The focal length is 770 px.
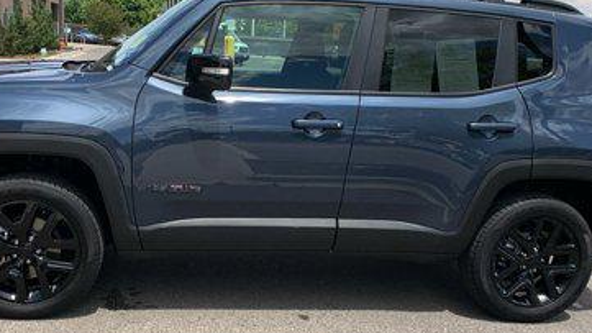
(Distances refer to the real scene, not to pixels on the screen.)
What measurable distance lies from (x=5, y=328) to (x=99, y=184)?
0.88 m

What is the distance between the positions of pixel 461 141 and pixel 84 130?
6.55 ft

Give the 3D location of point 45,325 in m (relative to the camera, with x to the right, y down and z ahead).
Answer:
(-1.30, 0.83, 3.91)

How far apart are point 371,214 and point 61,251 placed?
1.67 meters

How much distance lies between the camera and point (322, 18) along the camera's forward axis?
13.6 ft

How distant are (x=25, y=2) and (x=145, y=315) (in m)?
50.7

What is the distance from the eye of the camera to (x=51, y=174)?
398 centimetres

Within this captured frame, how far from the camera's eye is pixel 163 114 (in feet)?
12.8

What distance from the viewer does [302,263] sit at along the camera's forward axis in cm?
532

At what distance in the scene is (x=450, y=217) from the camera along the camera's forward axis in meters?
4.26

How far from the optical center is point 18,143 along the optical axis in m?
3.77

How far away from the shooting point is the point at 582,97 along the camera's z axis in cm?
440

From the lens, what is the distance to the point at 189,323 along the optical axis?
4.07 m

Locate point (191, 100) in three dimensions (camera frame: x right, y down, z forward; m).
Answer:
(-0.54, -0.34, 3.91)

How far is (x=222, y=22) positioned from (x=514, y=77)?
1664 millimetres

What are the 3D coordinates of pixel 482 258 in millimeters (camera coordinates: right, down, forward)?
(1048, 516, 4339)

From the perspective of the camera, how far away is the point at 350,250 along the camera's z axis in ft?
13.9

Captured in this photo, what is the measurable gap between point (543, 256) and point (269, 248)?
160cm
